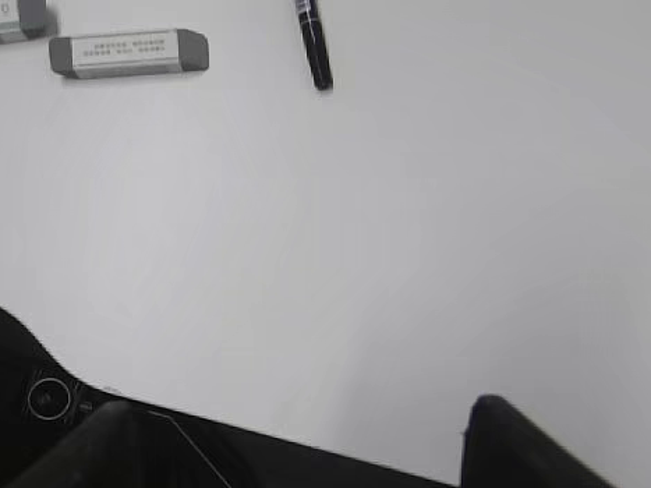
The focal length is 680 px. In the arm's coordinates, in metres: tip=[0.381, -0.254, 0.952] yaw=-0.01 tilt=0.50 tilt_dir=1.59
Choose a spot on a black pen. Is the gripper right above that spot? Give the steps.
Black pen: pixel (312, 34)
Spot straight below the gripper: (305, 397)
Gap right in the image ≈ 0.004 m
Gap up in the image ≈ 0.153 m
Image right, in the arm's axes = (cos(yaw), sin(yaw)) = (cos(-0.01), sin(-0.01)) = (1.000, -0.010)
Image up, in the arm's axes = (-sin(yaw), cos(yaw)) = (0.010, 1.000)
Move = gap right × image right + gap up × image up = 0.004 × (1.000, -0.010) + 0.153 × (0.010, 1.000) = (0.006, 0.153) m
Goal = tip + move = (0.381, -0.254) + (0.006, 0.153) = (0.387, -0.101) m
Distance to move = √(0.006² + 0.153²) = 0.153 m
Lined up (within 0.02 m)? 0.153 ≥ 0.02, so no
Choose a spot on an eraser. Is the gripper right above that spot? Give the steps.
Eraser: pixel (158, 52)
Spot straight below the gripper: (305, 397)
Gap right in the image ≈ -0.059 m
Gap up in the image ≈ 0.144 m
Image right, in the arm's axes = (cos(yaw), sin(yaw)) = (cos(-0.01), sin(-0.01)) = (1.000, -0.010)
Image up, in the arm's axes = (-sin(yaw), cos(yaw)) = (0.010, 1.000)
Move = gap right × image right + gap up × image up = -0.059 × (1.000, -0.010) + 0.144 × (0.010, 1.000) = (-0.058, 0.145) m
Goal = tip + move = (0.381, -0.254) + (-0.058, 0.145) = (0.323, -0.109) m
Distance to move = √((-0.058)² + 0.145²) = 0.156 m
Lined up (within 0.02 m)? 0.156 ≥ 0.02, so no
